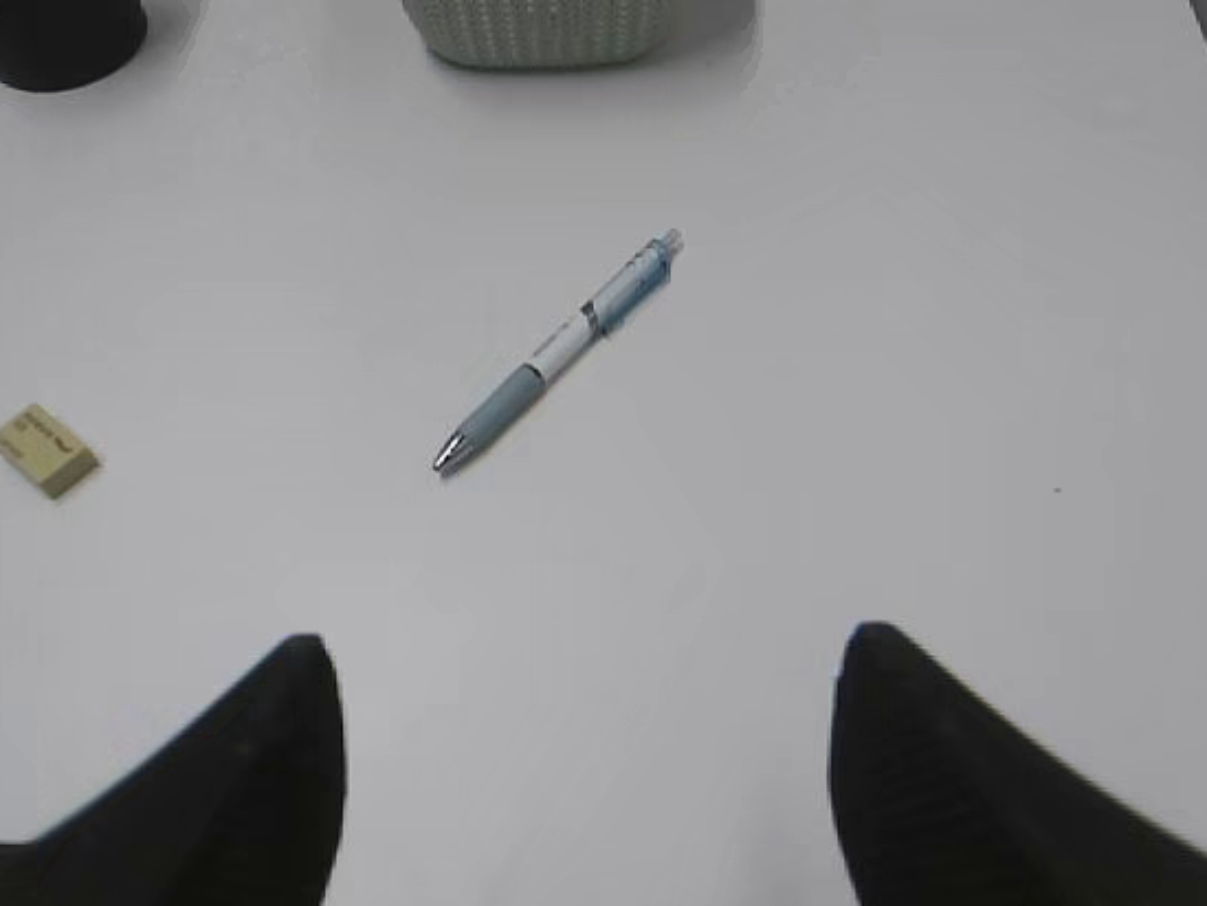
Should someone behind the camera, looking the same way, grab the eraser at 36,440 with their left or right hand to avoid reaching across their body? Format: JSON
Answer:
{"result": "left"}
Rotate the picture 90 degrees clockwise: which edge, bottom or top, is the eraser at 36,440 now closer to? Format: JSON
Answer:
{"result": "top"}
